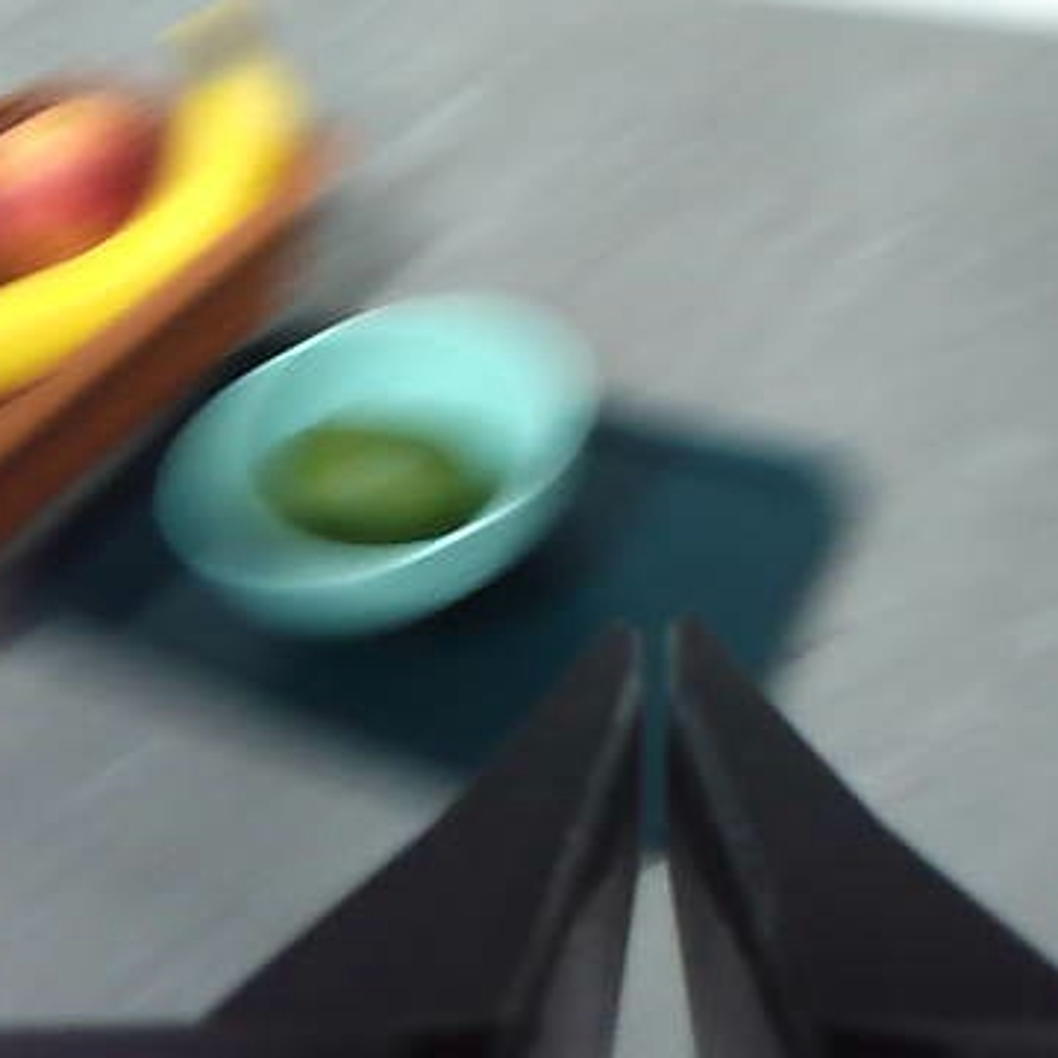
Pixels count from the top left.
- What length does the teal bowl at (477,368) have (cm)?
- My estimate is 16.9cm.
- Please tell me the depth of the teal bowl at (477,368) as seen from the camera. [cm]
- Its depth is about 47.7cm.
